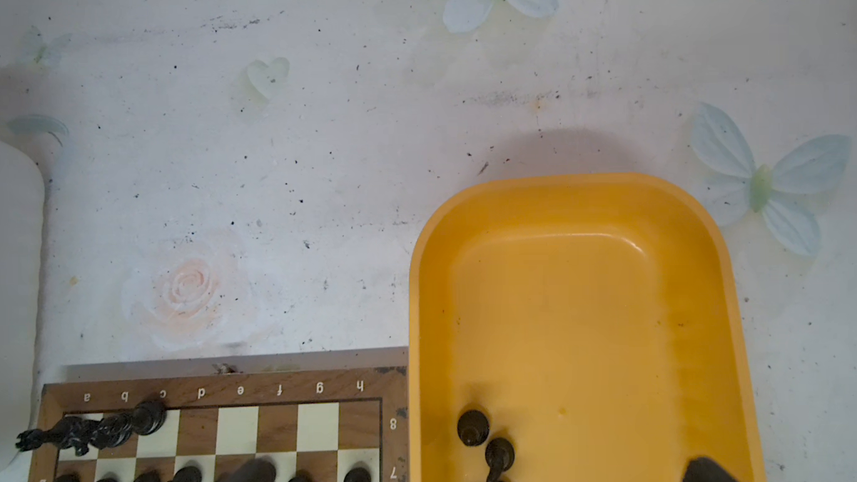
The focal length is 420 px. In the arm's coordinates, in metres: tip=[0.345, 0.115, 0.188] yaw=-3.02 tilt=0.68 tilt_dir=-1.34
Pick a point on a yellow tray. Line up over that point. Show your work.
Yellow tray: pixel (577, 312)
Going straight down, the gripper lands at: (496, 385)
Gap right in the picture ≈ 0.052 m
Gap up in the picture ≈ 0.042 m
Picture right, in the arm's axes = (cos(yaw), sin(yaw)) = (cos(-3.02), sin(-3.02)) = (-0.993, -0.121)
Picture up, in the arm's axes = (-sin(yaw), cos(yaw)) = (0.121, -0.993)
Move = gap right * picture right + gap up * picture up = 0.052 * (-0.993, -0.121) + 0.042 * (0.121, -0.993) = (-0.047, -0.048) m
New position = tip + move = (0.345, 0.115) + (-0.047, -0.048) = (0.298, 0.067) m
Length of the move = sqrt((-0.047)^2 + (-0.048)^2) = 0.067 m
Lined up before the move (within 0.02 m)? 0.067 >= 0.02, so no
